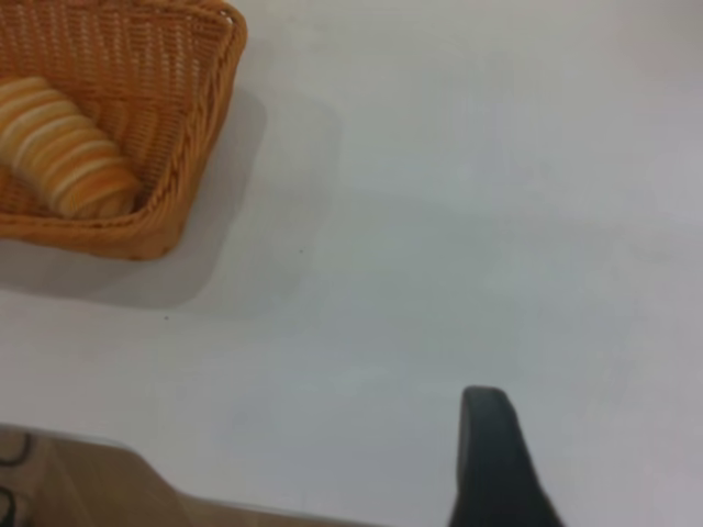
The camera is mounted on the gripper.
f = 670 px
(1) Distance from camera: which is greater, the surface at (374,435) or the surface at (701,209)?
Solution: the surface at (701,209)
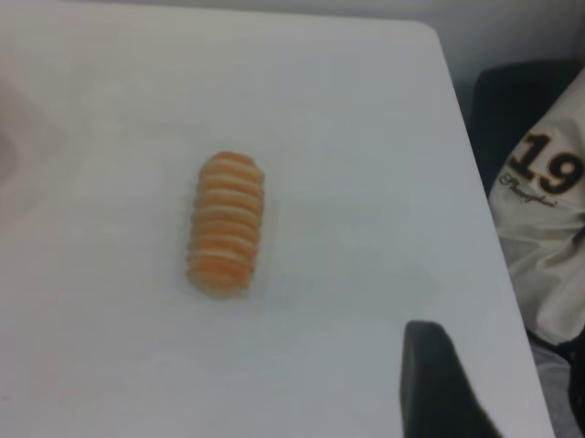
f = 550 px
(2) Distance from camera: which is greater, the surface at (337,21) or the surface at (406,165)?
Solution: the surface at (337,21)
